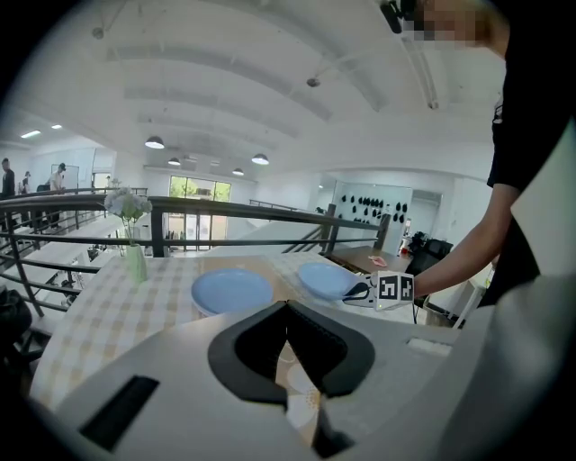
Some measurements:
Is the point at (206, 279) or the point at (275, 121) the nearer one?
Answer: Closer: the point at (206, 279)
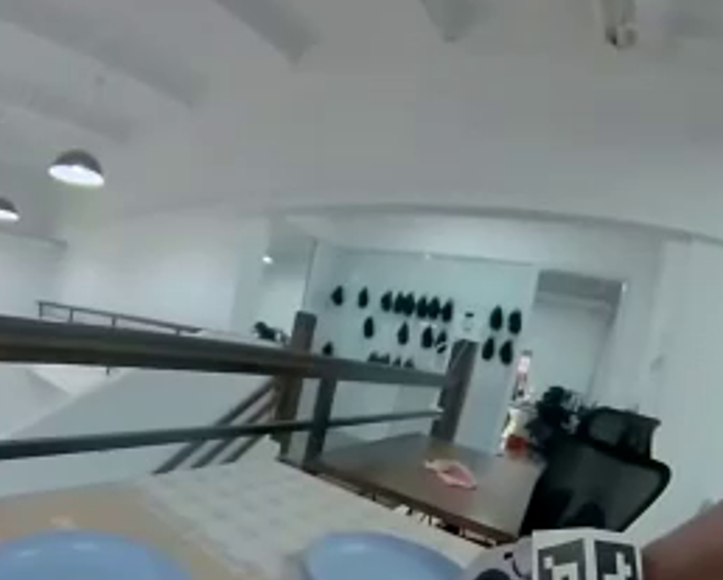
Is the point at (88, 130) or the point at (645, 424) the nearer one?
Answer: Closer: the point at (645, 424)
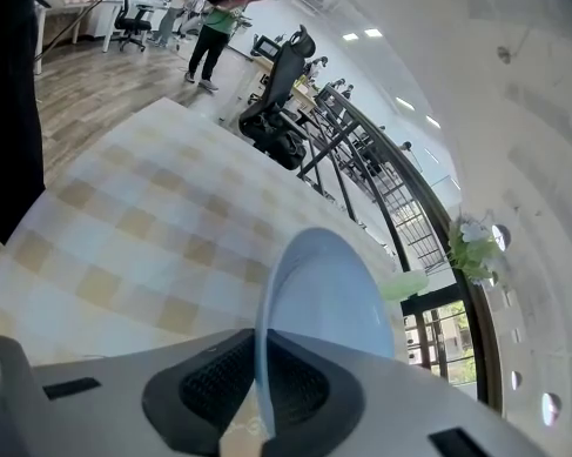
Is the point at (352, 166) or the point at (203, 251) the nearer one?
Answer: Closer: the point at (203, 251)
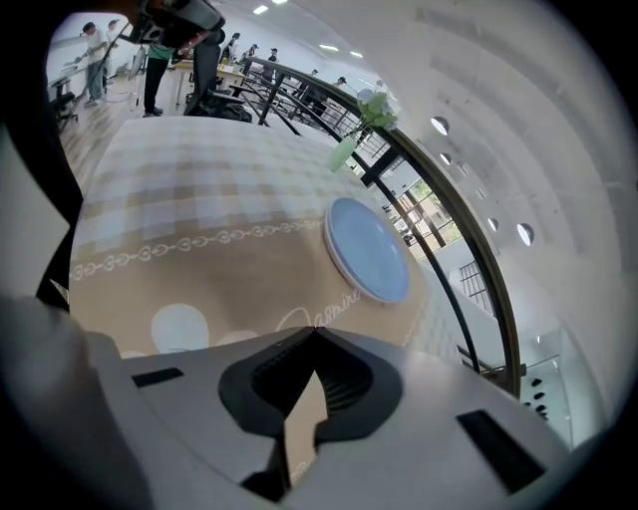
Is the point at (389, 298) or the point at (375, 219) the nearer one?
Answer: Closer: the point at (389, 298)
